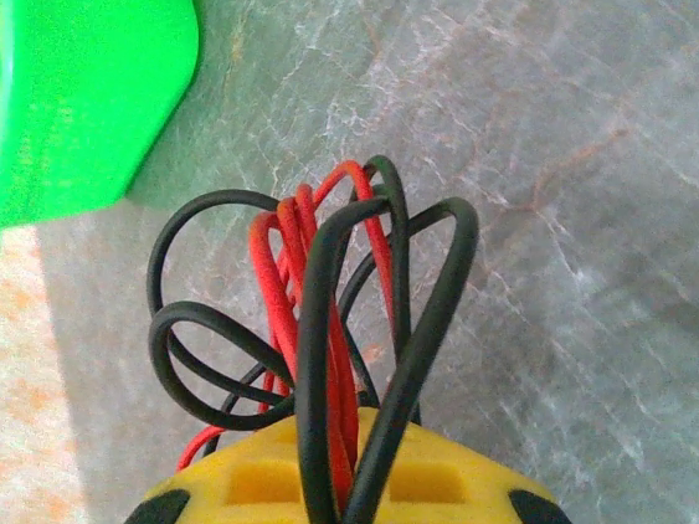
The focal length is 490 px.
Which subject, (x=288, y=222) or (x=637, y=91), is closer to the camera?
(x=288, y=222)

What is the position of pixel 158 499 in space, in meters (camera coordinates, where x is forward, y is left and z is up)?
(0.062, 0.024, -0.030)

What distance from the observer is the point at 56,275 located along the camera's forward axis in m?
0.581

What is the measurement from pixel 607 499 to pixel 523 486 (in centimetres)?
8.7

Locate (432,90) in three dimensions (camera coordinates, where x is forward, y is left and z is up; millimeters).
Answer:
(159, -27, 57)

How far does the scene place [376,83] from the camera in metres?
0.176

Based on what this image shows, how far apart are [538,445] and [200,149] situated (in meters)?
0.231

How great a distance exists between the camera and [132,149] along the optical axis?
0.995 ft

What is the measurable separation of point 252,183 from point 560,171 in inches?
6.11

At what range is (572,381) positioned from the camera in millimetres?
134

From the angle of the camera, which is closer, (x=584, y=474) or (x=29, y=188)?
(x=584, y=474)

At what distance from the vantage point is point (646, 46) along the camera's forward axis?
0.372 ft

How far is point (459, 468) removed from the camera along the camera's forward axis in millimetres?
70

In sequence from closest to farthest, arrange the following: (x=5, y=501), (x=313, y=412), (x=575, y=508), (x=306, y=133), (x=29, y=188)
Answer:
(x=313, y=412)
(x=575, y=508)
(x=306, y=133)
(x=29, y=188)
(x=5, y=501)

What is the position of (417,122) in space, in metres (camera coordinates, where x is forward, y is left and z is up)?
(0.165, -0.023, 0.048)

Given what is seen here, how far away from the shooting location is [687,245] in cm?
11.2

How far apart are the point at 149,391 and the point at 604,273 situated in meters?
0.354

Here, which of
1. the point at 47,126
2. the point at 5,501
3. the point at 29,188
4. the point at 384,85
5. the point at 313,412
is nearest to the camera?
the point at 313,412

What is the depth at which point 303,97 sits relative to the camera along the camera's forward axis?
20.8 cm

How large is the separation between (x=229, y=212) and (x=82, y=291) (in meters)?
0.324

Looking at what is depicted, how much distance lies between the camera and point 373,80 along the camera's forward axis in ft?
0.583

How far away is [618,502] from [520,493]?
0.088 metres

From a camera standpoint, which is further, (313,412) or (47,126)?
(47,126)
